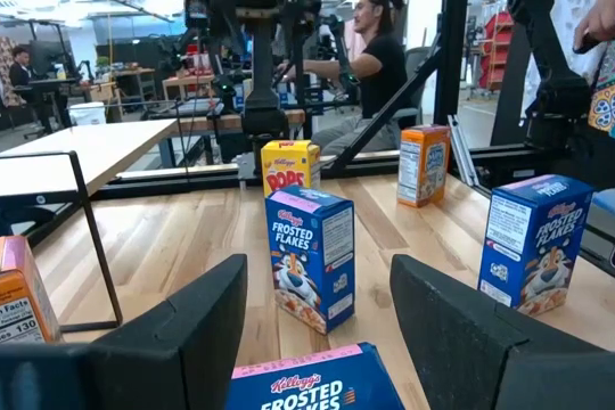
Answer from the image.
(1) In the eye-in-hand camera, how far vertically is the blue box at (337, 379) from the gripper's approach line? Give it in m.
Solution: Down: 0.052m
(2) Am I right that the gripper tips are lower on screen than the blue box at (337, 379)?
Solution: No
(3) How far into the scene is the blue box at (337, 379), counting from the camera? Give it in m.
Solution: 0.137m
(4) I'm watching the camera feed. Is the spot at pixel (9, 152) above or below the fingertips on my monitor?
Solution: Above
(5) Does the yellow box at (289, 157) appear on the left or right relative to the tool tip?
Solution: Left
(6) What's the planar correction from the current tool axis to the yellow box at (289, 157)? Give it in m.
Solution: Left: 0.013m, down: 0.042m
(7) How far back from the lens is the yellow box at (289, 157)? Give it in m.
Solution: 0.458m
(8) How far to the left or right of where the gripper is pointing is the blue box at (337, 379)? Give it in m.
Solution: Right: 0.007m
